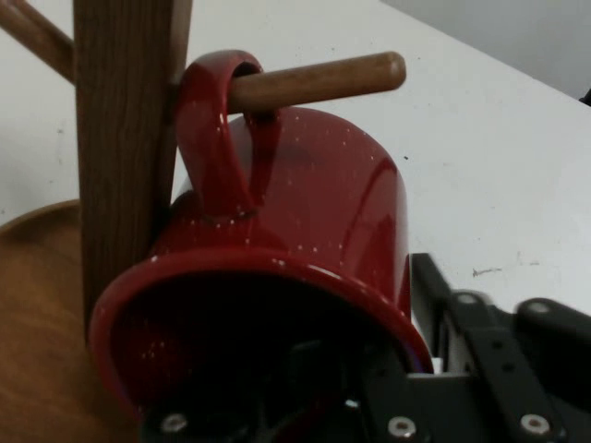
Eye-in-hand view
The point at x=29, y=269 further away than the point at x=56, y=45?
yes
Tell me: the point at x=308, y=49 or the red mug at x=304, y=240, which is nearer the camera? Tell me briefly.
That would be the red mug at x=304, y=240.
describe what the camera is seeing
A red mug hangs by its handle from a peg on a wooden stand over a white surface, with black gripper parts at the bottom of the view.
depth check: the point at x=514, y=395 vs the point at x=379, y=313, which is farther
Tell me briefly.
The point at x=379, y=313 is more distant.
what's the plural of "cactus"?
Cacti or cactuses
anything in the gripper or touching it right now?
Looks like the red mug, near its rim
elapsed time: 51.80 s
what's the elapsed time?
The elapsed time is 51.80 s.
